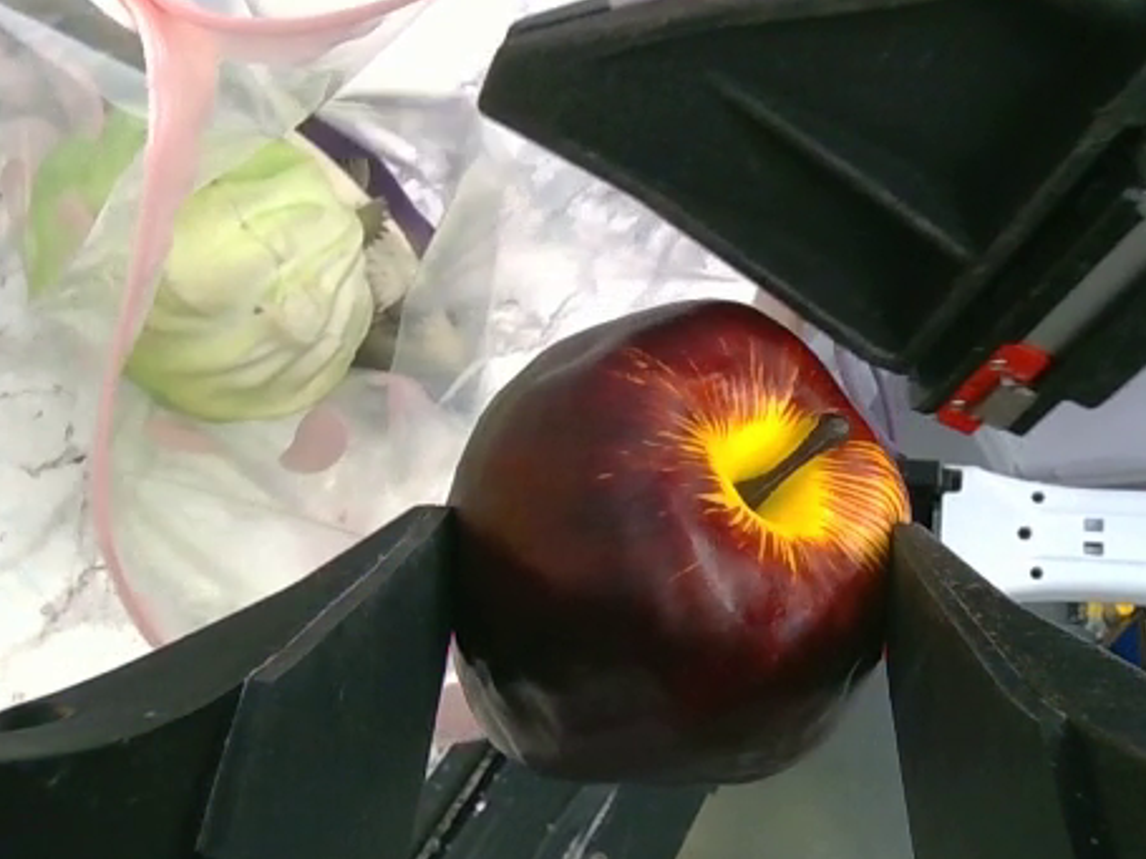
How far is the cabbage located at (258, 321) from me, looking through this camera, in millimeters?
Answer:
275 mm.
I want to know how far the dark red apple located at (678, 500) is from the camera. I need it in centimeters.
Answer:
12.3 cm.
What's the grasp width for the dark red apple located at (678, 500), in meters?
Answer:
0.059 m.
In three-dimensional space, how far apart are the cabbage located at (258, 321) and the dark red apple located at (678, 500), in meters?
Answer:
0.199 m.
